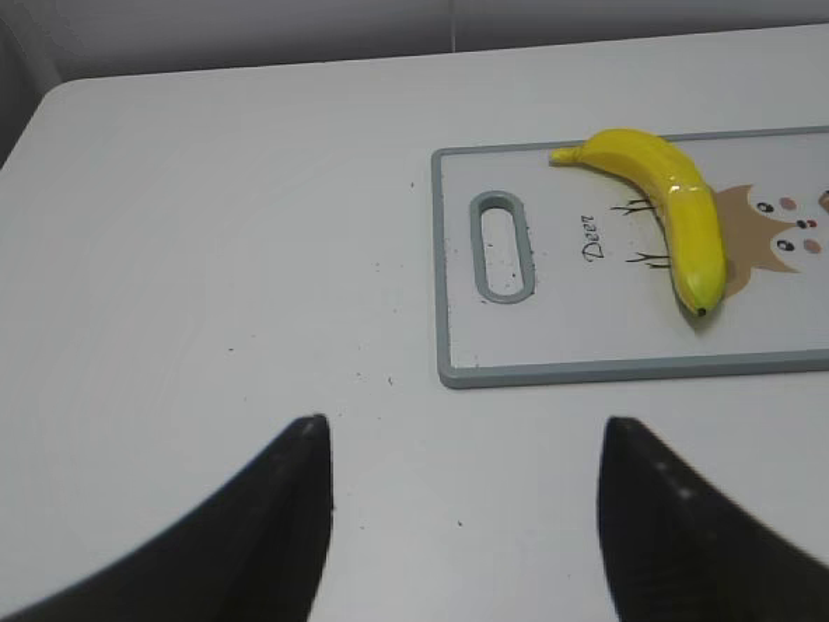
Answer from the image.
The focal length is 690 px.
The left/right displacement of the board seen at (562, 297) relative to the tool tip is 6.7cm to the right.
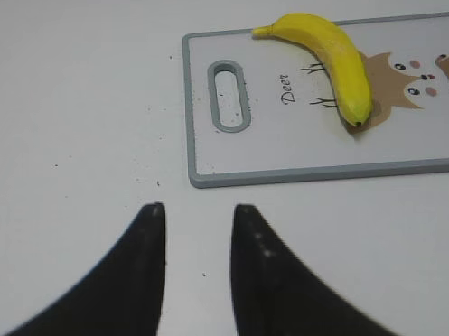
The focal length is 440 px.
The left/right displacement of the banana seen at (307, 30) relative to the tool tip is 12.6cm to the right.
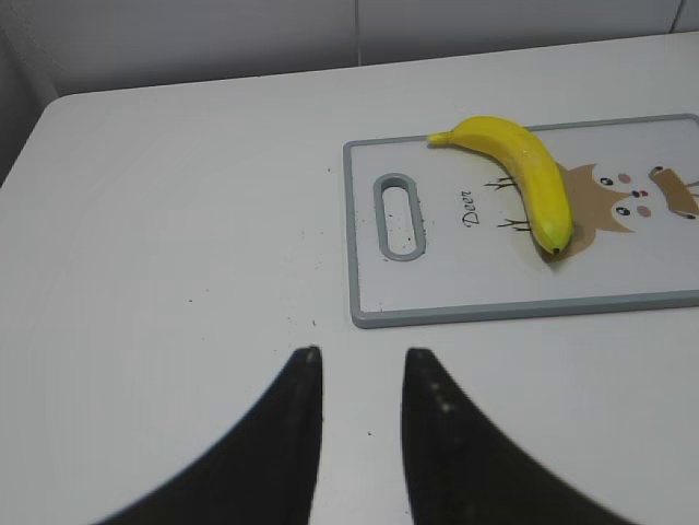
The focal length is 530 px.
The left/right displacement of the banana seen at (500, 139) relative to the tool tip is 13.1cm to the right.
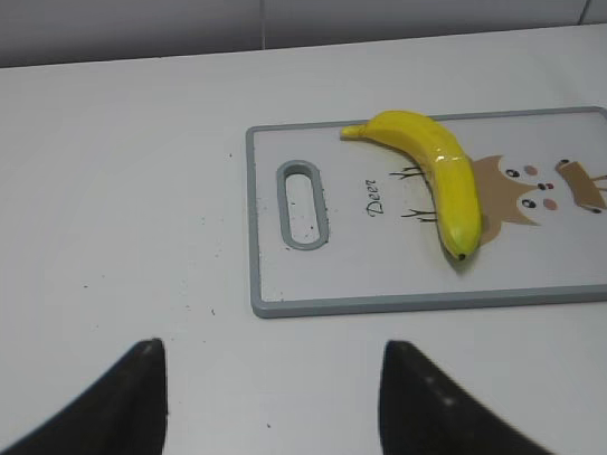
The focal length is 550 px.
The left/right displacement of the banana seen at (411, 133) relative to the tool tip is 12.9cm to the right.
